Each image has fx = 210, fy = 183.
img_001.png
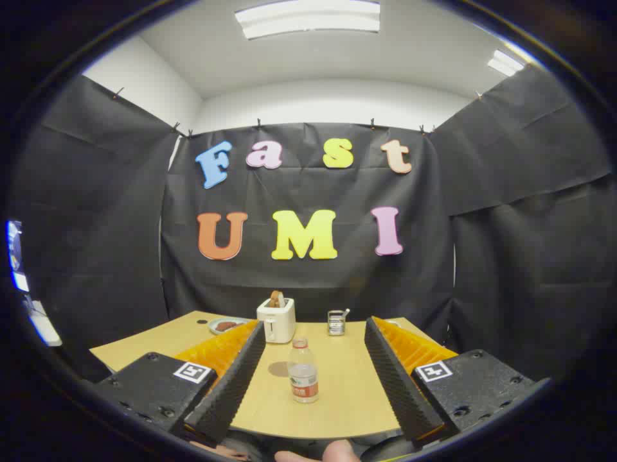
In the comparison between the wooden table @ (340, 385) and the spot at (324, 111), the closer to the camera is the wooden table @ (340, 385).
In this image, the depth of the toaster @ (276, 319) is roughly 0.7 metres.
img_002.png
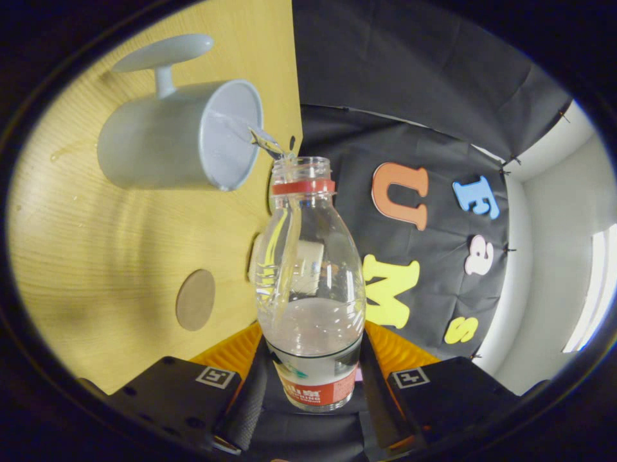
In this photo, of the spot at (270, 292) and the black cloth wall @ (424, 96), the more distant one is the black cloth wall @ (424, 96).
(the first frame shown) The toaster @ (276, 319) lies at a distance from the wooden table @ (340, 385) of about 0.4 metres.
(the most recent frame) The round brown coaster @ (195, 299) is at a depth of 0.3 metres.
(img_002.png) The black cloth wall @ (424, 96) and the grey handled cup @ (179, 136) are 1.1 metres apart.
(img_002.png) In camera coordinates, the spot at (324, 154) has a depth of 0.9 metres.
